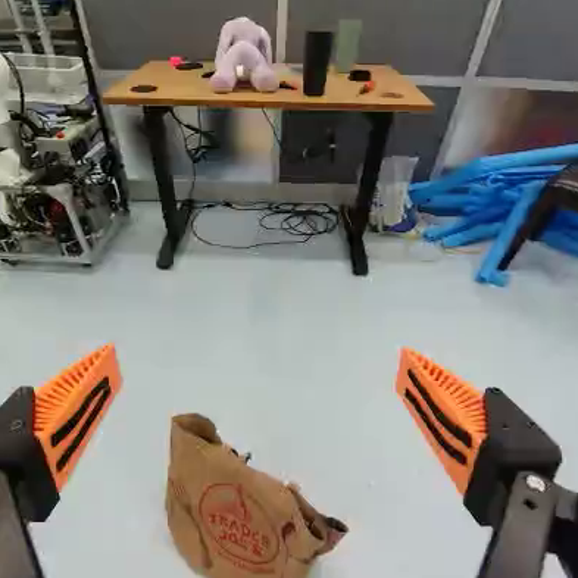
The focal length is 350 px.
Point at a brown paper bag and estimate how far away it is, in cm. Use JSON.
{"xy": [243, 518], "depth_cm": 69.5}
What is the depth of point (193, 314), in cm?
138.4
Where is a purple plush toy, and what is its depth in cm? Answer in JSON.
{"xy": [244, 58], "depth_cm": 113.4}
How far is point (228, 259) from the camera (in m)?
1.632
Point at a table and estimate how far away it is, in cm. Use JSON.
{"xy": [158, 88], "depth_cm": 121.2}
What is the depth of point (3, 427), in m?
0.121
